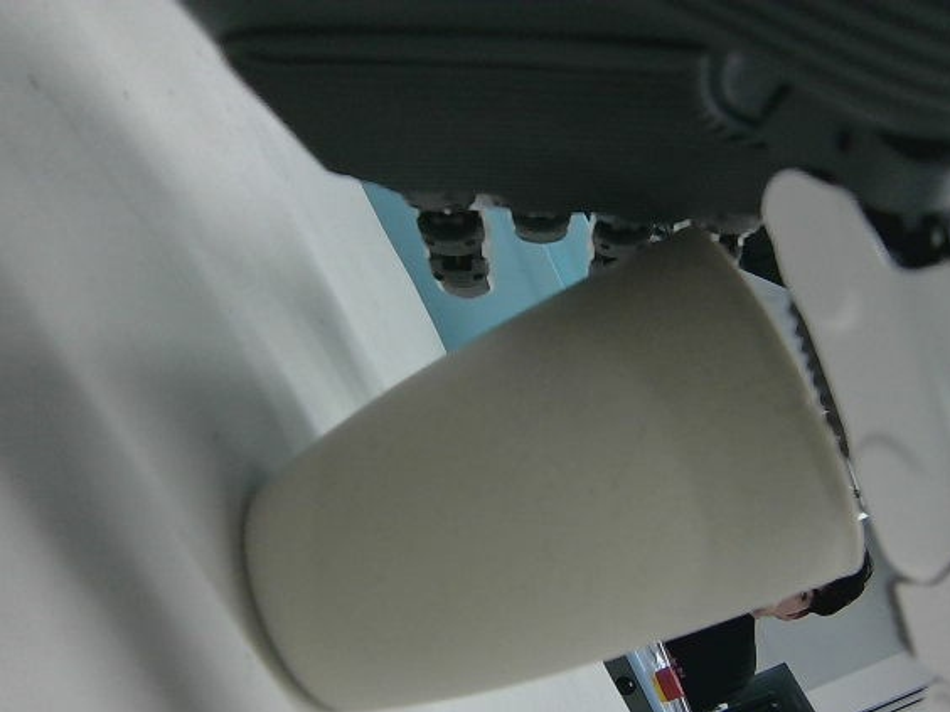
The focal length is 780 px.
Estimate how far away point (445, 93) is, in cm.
7.8
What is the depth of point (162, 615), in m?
0.092
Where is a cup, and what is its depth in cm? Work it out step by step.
Position in the image: (558, 488)
Edges: (259, 613), (808, 385)
Apparent size = √((808 − 259)² + (613 − 385)²) = 594 px
Real size ≈ 8.5 cm
Distance = focal length × real size / apparent size = 780 × 8.5 / 594 = 11.2 cm
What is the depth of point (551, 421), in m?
0.105
